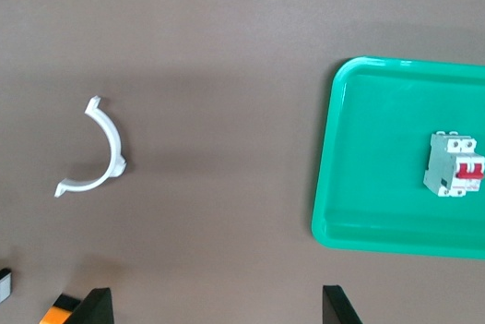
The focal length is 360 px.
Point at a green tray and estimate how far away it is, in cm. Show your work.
Location: (326, 172)
Endpoints: (421, 255), (435, 62)
Size in pixels = √((435 - 421)² + (255 - 62)²) = 194 px
True size ≈ 27.1 cm
Distance = focal length · true size / size in pixels = 360 · 27.1 / 194 = 50.3 cm
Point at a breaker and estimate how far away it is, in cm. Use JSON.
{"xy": [454, 164], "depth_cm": 43.3}
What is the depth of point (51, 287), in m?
0.571
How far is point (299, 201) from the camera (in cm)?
51.7
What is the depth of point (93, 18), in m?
0.446
